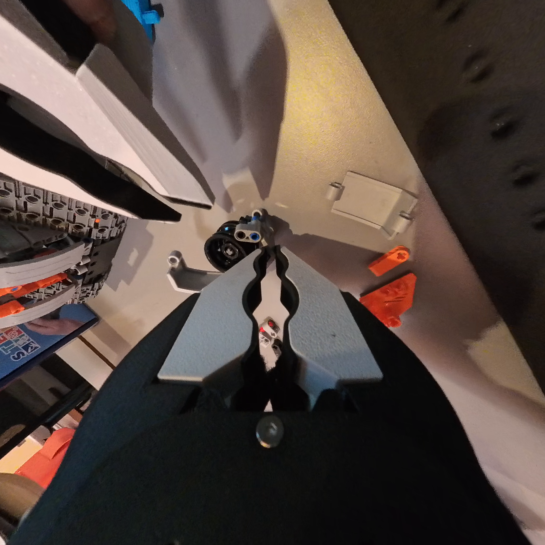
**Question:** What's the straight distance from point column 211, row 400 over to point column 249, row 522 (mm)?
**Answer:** 25 mm

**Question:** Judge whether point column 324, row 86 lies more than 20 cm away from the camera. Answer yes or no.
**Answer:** no

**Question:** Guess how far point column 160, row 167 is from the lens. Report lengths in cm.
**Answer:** 8.7 cm

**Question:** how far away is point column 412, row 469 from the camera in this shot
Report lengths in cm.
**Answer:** 4.4 cm

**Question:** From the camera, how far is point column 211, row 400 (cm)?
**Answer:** 5.8 cm

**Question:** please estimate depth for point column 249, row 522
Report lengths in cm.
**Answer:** 3.8 cm

